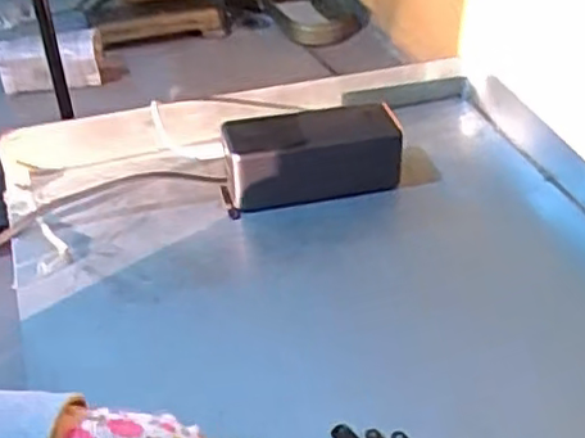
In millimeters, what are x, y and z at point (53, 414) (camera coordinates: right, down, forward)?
(-94, 77, 324)

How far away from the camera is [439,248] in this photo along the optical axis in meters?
0.599

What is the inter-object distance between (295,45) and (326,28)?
125 millimetres

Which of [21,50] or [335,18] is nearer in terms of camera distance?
[21,50]

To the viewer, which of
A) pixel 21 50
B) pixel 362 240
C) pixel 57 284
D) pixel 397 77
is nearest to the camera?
pixel 57 284

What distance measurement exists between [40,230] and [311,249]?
0.192 metres

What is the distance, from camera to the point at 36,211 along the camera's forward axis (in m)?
0.600

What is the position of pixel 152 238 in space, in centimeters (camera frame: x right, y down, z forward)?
(-10.1, 1.4, 59.5)

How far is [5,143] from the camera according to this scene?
2.107 ft

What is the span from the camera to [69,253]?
57.3 cm

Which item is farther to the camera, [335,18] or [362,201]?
[335,18]

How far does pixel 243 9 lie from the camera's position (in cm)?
268.6

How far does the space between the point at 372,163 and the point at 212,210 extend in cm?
12.4

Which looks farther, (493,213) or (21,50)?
(21,50)

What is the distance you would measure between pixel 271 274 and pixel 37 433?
297 millimetres

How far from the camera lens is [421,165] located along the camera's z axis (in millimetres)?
633

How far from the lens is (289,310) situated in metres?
0.618

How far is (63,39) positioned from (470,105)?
1.861 metres

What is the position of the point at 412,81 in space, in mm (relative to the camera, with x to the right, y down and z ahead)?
(104, -119, 713)

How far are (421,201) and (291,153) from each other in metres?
0.109

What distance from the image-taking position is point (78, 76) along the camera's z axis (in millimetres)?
2380

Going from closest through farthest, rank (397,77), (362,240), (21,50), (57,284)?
(57,284) < (362,240) < (397,77) < (21,50)

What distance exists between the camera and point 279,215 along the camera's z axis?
61.0cm
